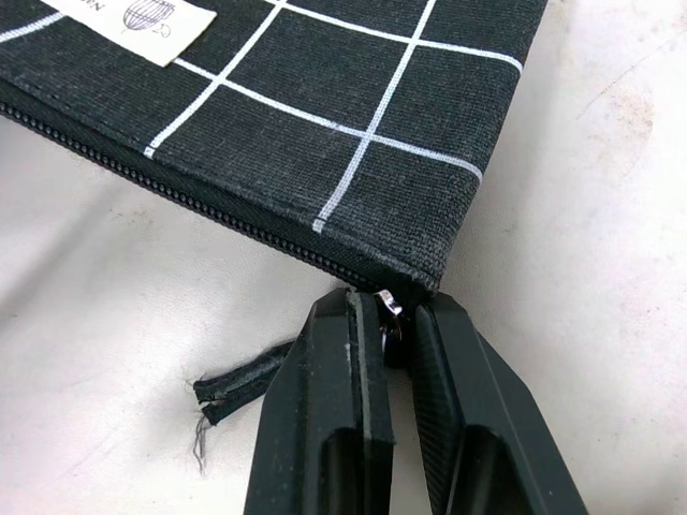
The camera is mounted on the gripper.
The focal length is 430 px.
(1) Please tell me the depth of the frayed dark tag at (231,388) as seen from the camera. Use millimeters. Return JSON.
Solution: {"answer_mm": 100}
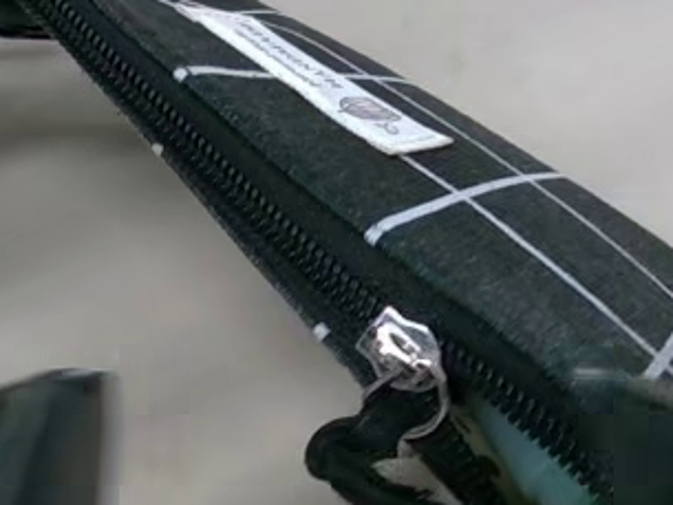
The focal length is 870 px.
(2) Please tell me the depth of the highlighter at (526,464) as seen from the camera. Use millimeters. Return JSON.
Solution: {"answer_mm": 107}
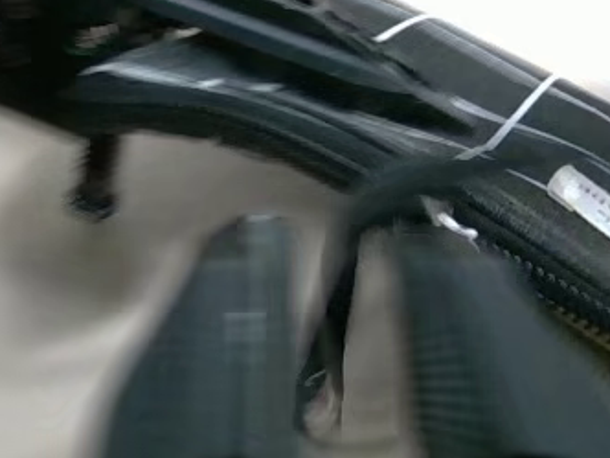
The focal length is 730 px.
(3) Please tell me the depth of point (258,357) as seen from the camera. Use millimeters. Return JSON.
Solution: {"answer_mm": 66}
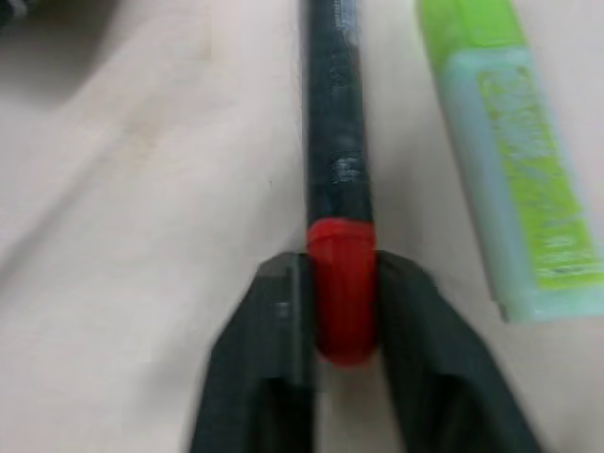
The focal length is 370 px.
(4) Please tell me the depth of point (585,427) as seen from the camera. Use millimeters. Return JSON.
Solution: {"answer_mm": 82}
